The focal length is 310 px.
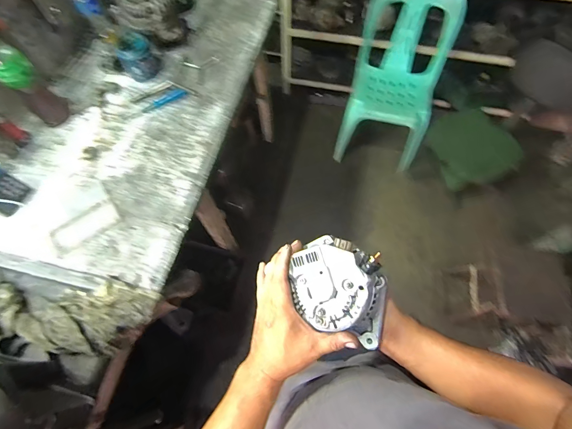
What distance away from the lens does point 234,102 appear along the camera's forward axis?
3.089 feet

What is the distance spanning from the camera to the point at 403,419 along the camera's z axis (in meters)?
0.298

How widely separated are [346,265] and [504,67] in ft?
6.758

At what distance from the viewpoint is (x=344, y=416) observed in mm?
339

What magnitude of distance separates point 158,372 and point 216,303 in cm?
34.0

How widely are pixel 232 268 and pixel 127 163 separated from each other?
74.1cm

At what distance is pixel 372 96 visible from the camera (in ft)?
5.227

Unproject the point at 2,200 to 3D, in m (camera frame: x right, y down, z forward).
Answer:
(-0.672, -0.033, 0.729)

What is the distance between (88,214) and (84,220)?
1.7cm

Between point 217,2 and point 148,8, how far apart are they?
0.360 meters

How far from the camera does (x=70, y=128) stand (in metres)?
0.914

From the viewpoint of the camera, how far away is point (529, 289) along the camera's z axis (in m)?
1.096

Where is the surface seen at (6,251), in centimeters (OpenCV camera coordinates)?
(-69.5, 9.3, 76.5)

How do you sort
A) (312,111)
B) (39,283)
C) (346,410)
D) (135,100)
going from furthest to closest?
(312,111) > (135,100) > (39,283) > (346,410)

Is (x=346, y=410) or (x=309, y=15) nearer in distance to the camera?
(x=346, y=410)

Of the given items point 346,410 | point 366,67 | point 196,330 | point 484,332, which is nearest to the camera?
point 346,410

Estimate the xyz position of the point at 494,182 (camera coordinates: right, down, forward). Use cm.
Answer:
(128.5, -19.8, 189.7)

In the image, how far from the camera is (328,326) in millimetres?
392

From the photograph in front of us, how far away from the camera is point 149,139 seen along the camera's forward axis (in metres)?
0.878

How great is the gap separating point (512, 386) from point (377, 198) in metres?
1.392

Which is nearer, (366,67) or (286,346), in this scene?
(286,346)

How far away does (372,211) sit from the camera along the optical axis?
1703mm

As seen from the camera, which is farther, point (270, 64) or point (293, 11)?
point (270, 64)
